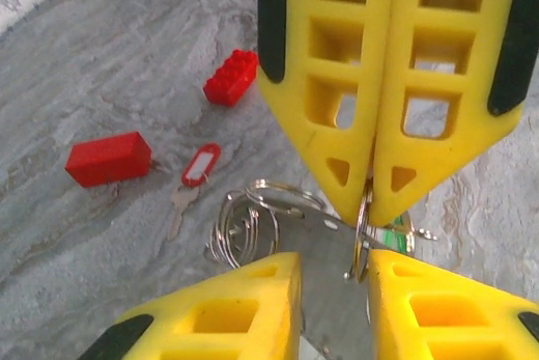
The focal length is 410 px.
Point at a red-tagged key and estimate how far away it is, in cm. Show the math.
Location: (198, 171)
Endpoints: (187, 186), (216, 144)
Apparent span = sqrt((216 - 187)^2 + (186 - 144)^2) = 51 px
Actual span ≈ 4.7 cm
Distance = focal length * actual span / apparent span = 410 * 4.7 / 51 = 37.8 cm
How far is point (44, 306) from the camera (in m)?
0.289
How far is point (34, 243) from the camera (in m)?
0.328
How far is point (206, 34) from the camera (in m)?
0.511
